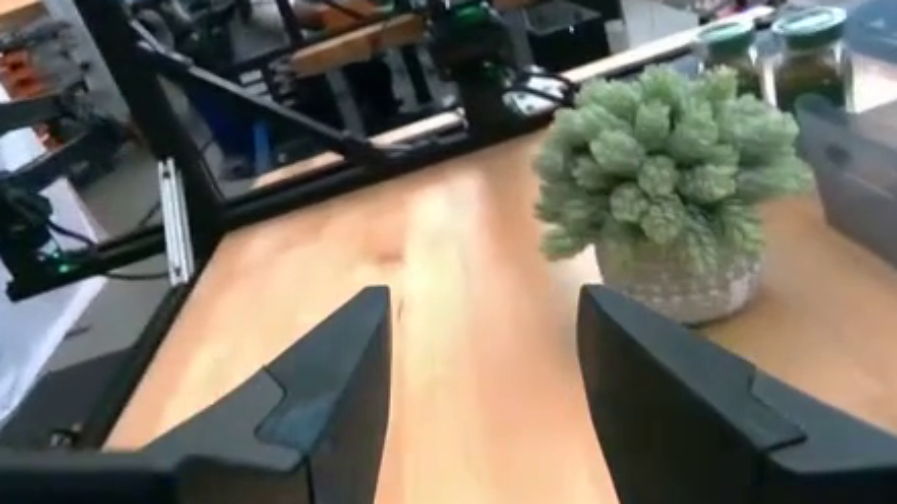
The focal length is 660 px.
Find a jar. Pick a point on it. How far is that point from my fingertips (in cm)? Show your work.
Where the fingertips would meet: pixel (490, 318), depth ≈ 10.9 cm
Jar: pixel (812, 70), depth ≈ 45.1 cm
Forward = object depth - fingertip depth = 45.1 - 10.9 = 34.2 cm
Right of the fingertips ≈ 25.5 cm
Down from the fingertips ≈ -11.2 cm
Distance = √(forward² + right² + down²) = √(34.2² + 25.5² + (-11.2)²) = 44.1 cm
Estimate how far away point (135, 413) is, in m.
0.514
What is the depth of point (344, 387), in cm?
6.9
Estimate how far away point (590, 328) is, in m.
0.101
